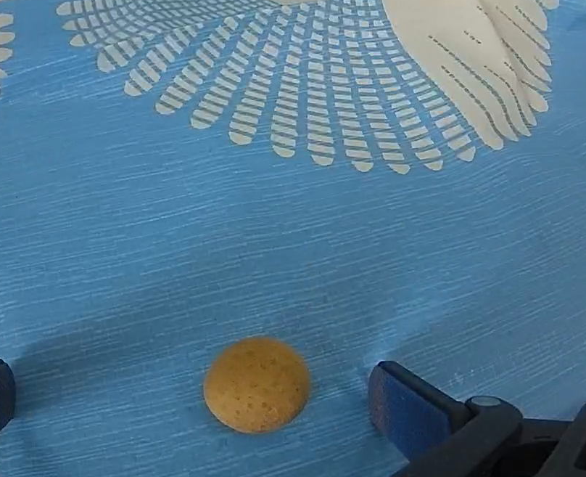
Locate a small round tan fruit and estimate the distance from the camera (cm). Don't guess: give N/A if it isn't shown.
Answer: (257, 383), 12.9 cm
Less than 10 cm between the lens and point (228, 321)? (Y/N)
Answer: N
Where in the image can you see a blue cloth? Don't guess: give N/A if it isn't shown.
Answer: (212, 223)
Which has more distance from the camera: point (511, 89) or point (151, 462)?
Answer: point (511, 89)
